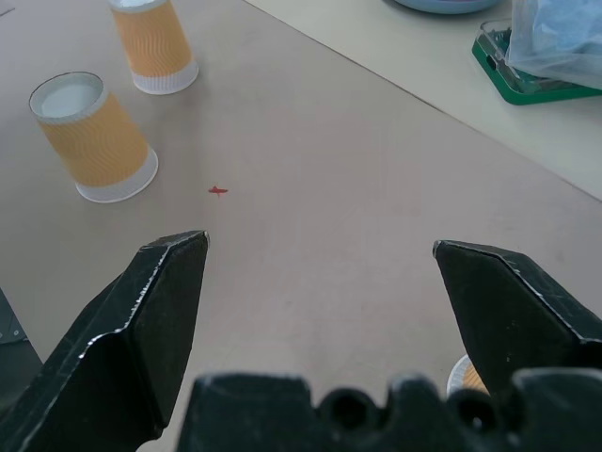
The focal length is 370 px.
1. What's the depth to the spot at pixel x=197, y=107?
15.0 inches.
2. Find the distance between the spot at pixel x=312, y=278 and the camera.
10.7 inches.
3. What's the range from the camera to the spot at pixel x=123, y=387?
2.4 inches.
